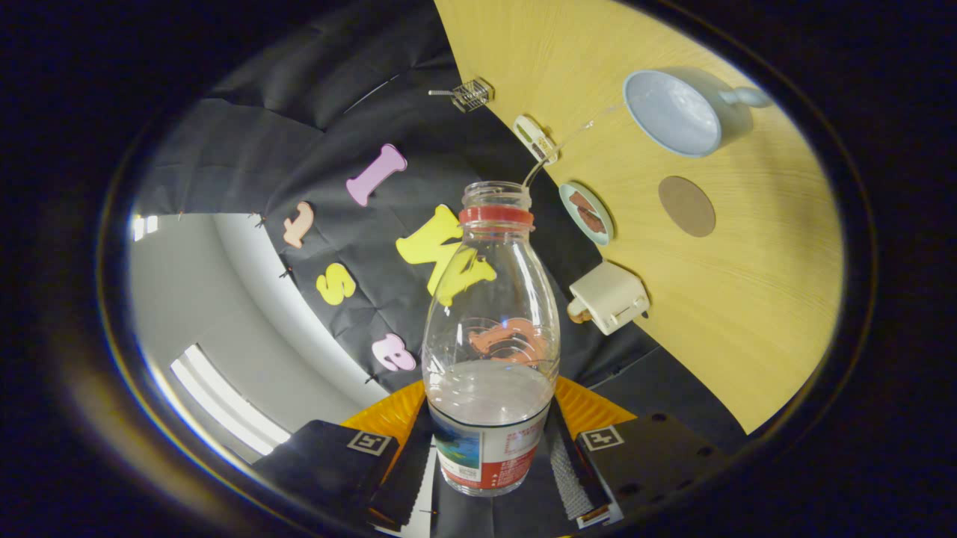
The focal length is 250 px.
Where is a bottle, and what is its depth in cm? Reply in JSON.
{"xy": [490, 341], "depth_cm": 8.7}
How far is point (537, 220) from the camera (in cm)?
76.7
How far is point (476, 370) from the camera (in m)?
0.087
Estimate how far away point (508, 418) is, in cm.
8.2
